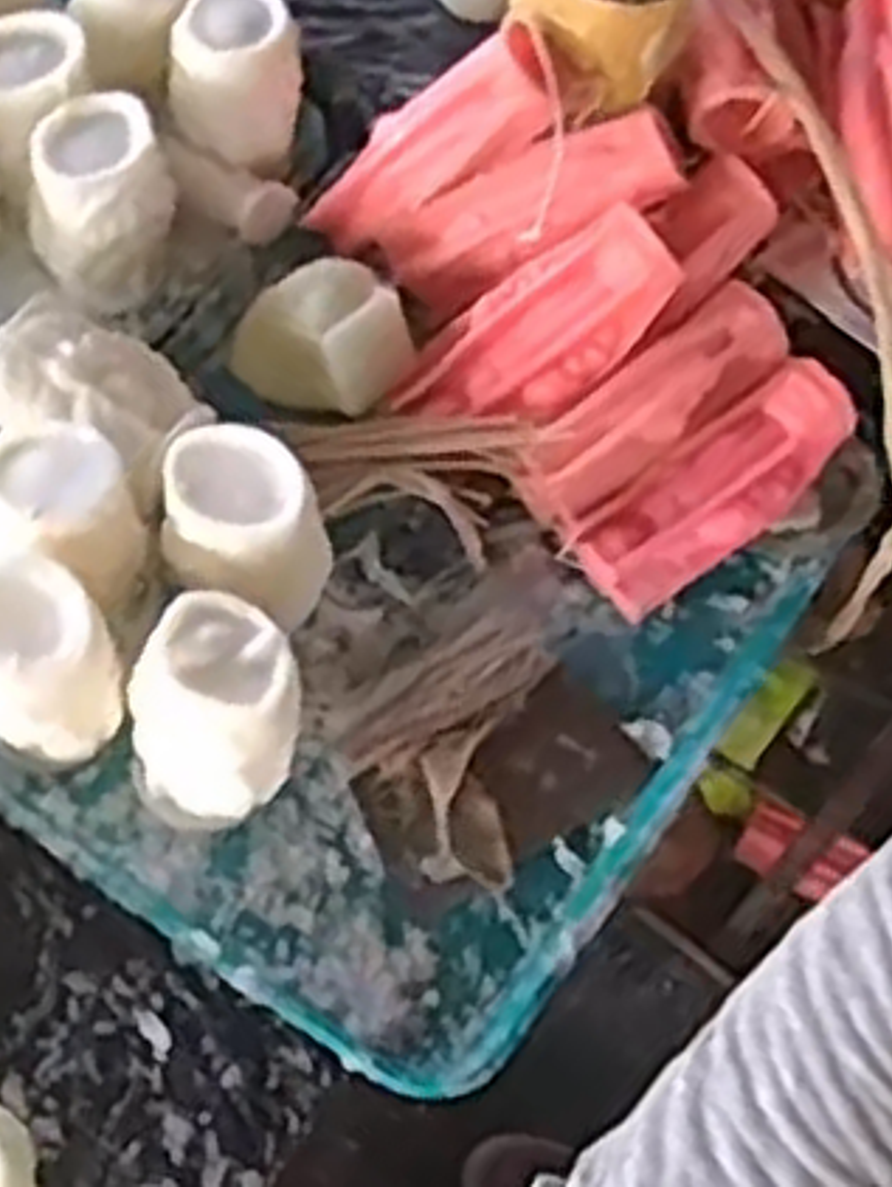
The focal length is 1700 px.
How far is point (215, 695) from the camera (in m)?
0.71
